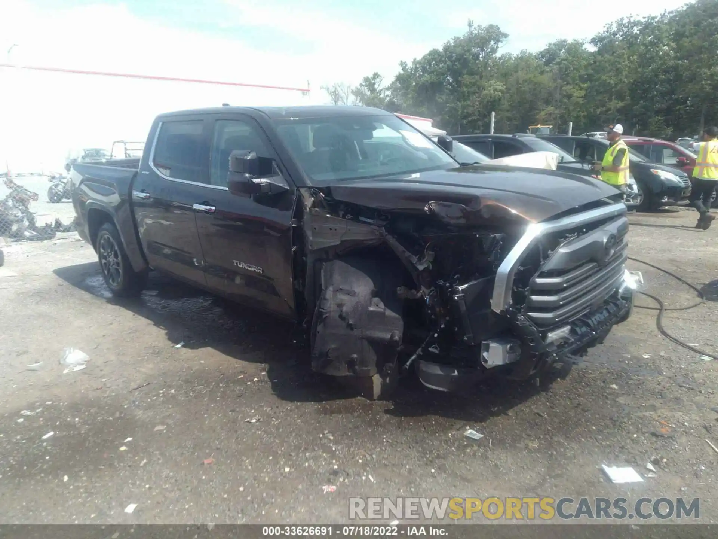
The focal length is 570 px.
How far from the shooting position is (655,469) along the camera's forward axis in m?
2.97

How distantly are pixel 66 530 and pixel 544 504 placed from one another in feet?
7.58

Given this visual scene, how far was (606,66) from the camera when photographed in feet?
124

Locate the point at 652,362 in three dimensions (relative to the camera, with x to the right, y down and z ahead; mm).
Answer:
(2173, 688, 4203)

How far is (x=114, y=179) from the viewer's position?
5855mm

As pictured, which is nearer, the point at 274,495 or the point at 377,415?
the point at 274,495

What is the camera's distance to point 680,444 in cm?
317

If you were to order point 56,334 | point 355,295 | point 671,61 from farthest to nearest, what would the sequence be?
point 671,61 > point 56,334 > point 355,295

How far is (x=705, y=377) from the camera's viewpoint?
392 centimetres

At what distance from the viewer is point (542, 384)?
3.86 metres

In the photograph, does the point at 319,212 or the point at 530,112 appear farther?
the point at 530,112

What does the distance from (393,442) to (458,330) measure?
0.77 meters

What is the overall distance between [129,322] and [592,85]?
38858 mm

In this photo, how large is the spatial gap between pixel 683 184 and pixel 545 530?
10.8 metres

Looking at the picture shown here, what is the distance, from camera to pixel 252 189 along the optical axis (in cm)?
375

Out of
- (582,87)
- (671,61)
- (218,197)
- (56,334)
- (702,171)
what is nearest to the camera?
(218,197)

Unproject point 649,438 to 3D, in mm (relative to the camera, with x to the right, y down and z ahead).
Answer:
(1655, 962, 3238)

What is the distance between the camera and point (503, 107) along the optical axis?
44.9 m

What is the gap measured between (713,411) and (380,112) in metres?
3.36

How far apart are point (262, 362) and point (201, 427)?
1.01m

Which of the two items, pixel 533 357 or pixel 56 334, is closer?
pixel 533 357

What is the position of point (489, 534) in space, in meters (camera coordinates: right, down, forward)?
(0.60, 1.21, 2.60)

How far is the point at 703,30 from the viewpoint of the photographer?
27.2 metres
